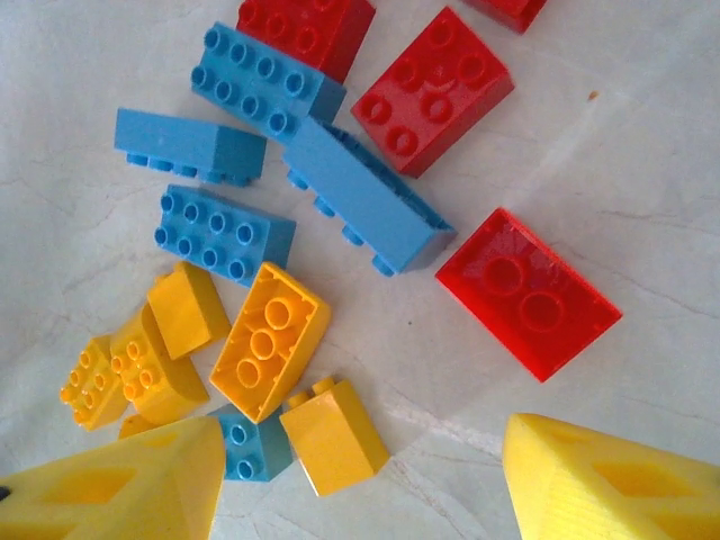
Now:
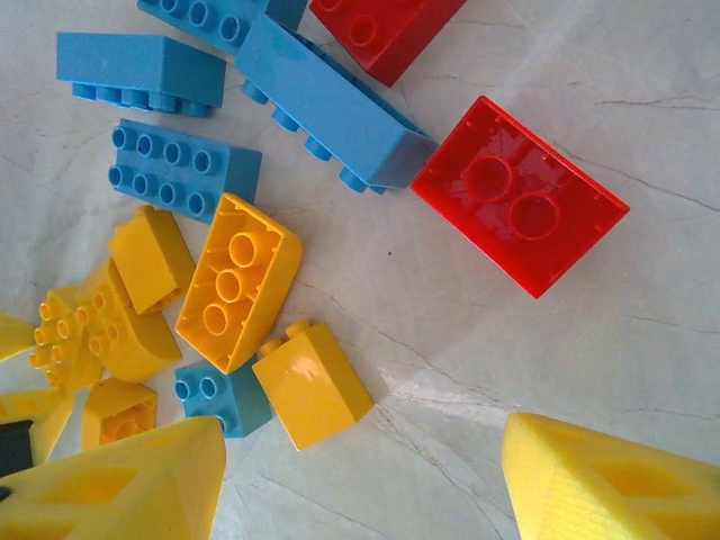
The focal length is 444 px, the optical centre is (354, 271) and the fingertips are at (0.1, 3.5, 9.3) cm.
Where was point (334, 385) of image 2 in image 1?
[355, 437]
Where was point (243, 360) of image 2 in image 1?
[271, 410]
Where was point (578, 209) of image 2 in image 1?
[580, 309]
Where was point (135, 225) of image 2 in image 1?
[174, 279]
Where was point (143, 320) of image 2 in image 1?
[174, 364]
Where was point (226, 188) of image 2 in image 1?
[265, 257]
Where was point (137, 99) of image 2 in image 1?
[186, 172]
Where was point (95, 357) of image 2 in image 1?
[127, 401]
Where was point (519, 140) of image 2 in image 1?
[530, 245]
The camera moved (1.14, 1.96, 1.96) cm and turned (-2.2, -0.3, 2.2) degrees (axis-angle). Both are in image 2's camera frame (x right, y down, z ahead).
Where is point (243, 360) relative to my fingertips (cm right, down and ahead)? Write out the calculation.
Same point in image 1: (271, 410)
Lens distortion: small
Without the rotation = (271, 410) rotated by (2.2, 0.3, -2.2) degrees = (279, 394)
Disparity in x = 279 - 243 = 36 px
Pixels from centre = 279 - 354 = -75 px
Depth = (focal length × move right - pixels from centre × move ahead) / disparity = (444 × 1.14 - (-75) × 1.96) / 36 = (506.16 - (-147)) / 36 = 653.16 / 36 = 18.1 cm
Right of the camera = (x - centre x) × depth / focal length = (243 - 354) × 18.1 / 444 = -4.5 cm
Down from the camera = (y - centre y) × depth / focal length = (360 - 271) × 18.1 / 444 = 3.6 cm
From the fingertips = (right, down, depth) - fingertips = (-4.5, 3.6, 18.1) - (0.1, 3.5, 9.3) = (-4.6, 0.1, 8.8) cm
If I closed now, would that point be between the fingertips? no
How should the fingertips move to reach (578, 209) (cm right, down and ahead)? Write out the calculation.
Same point in image 1: (580, 309)
Lens distortion: small
Without the rotation = (580, 309) rotated by (2.2, 0.3, -2.2) degrees = (583, 283)
Disparity in y = 283 - 209 = 74 px
Pixels from centre = 283 - 271 = 12 px
Depth = (focal length × move down - pixels from centre × move ahead) / disparity = (444 × 1.96 - 12 × 1.96) / 74 = (870.24 - 23.52) / 74 = 846.72 / 74 = 11.4 cm
Right of the camera = (x - centre x) × depth / focal length = (578 - 354) × 11.4 / 444 = 5.8 cm
Down from the camera = (y - centre y) × depth / focal length = (209 - 271) × 11.4 / 444 = -1.6 cm
From the fingertips = (right, down, depth) - fingertips = (5.8, -1.6, 11.4) - (0.1, 3.5, 9.3) = (5.7, -5.1, 2.1) cm
If I closed now, would that point be between the fingertips? no
